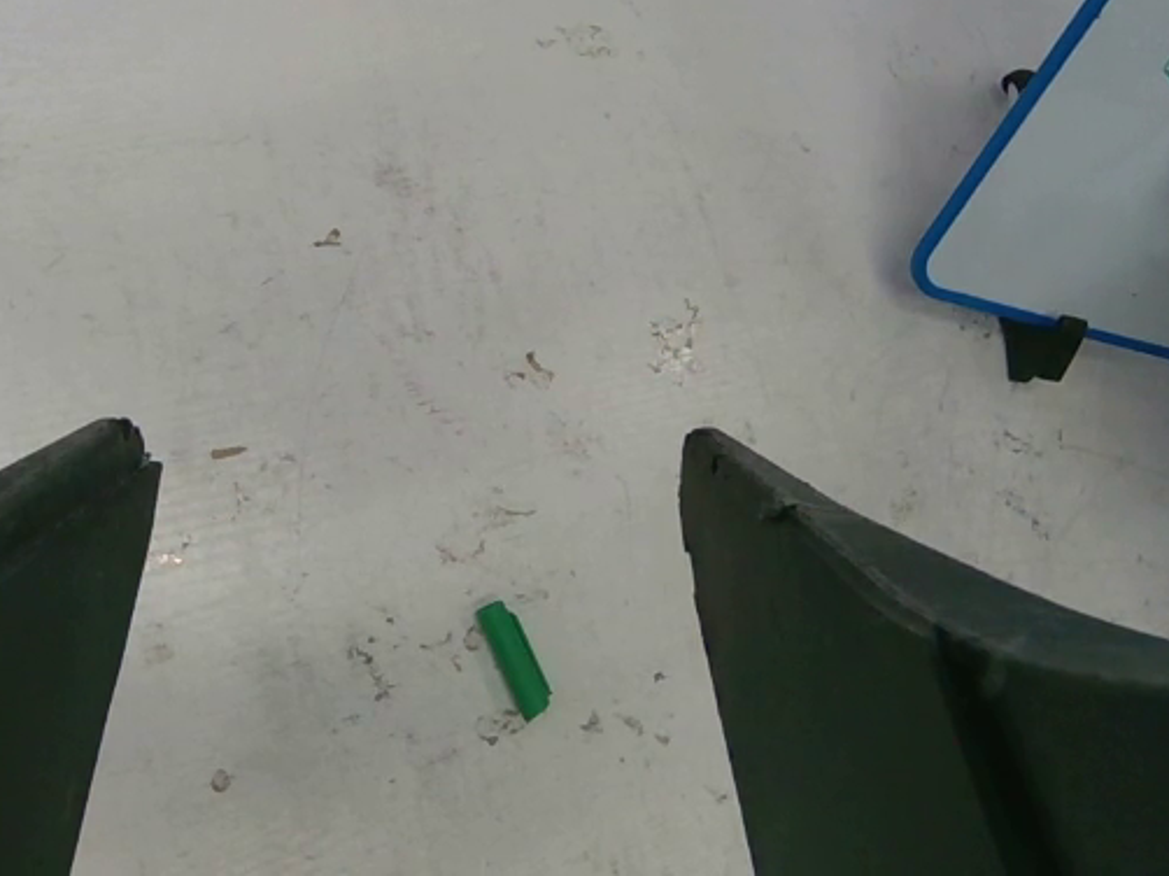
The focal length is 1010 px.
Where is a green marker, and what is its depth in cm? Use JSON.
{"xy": [501, 625], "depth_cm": 36.5}
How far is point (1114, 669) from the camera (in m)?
0.063
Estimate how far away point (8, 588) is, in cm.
10.1
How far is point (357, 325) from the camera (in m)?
0.392
